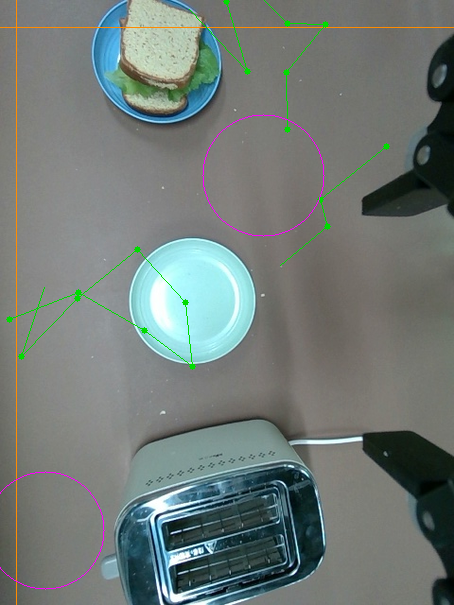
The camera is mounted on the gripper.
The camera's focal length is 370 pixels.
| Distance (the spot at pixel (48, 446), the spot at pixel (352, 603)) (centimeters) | 60.2 |
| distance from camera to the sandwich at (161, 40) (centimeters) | 52.9 |
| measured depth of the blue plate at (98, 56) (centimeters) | 56.6 |
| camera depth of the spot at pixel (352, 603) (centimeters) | 65.4 |
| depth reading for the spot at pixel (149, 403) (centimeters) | 59.6 |
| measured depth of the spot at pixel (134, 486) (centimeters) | 46.1 |
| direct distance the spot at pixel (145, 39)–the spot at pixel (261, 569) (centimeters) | 72.1 |
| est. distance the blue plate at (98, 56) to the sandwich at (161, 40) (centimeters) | 11.3 |
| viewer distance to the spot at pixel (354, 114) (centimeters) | 64.1 |
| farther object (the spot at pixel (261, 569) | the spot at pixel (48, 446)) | spot at pixel (48, 446) |
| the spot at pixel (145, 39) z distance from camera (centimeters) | 52.3 |
